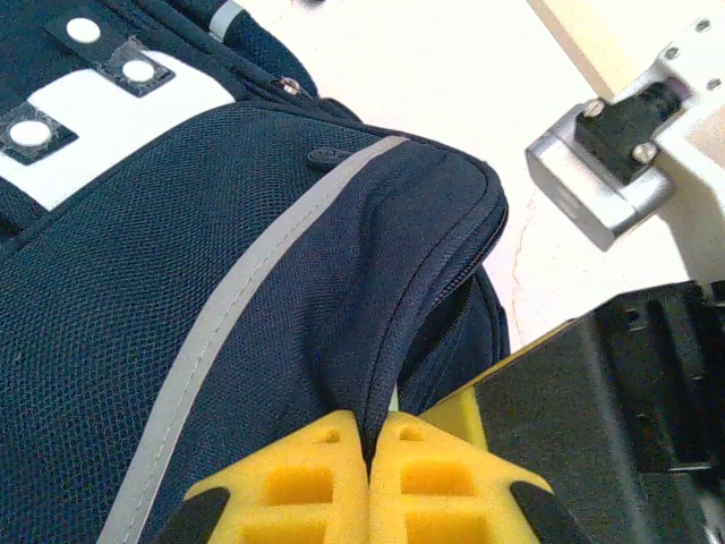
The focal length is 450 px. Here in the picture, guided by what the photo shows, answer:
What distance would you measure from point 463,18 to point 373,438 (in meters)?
0.491

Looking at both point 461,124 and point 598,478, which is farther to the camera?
point 461,124

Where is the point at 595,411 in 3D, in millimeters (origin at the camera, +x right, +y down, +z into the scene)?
(56, 35, 107)

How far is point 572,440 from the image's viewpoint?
0.109 metres

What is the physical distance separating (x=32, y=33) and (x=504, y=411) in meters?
0.258

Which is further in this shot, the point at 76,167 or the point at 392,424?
the point at 76,167

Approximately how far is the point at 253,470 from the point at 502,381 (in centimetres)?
7.6

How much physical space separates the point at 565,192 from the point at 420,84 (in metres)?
0.307

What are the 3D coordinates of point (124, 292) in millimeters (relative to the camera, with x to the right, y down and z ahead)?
(-71, 7, 132)

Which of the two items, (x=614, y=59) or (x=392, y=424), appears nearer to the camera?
(x=392, y=424)

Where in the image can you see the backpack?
(227, 249)

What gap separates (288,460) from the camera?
0.072 m

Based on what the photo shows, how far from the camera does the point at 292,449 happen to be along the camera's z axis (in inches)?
2.95

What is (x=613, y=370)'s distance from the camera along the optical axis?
0.109m

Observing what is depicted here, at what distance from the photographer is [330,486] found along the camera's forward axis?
6.8cm

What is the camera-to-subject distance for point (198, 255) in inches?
5.49

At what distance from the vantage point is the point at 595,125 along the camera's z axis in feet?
0.400

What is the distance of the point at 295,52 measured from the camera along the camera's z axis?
0.356m
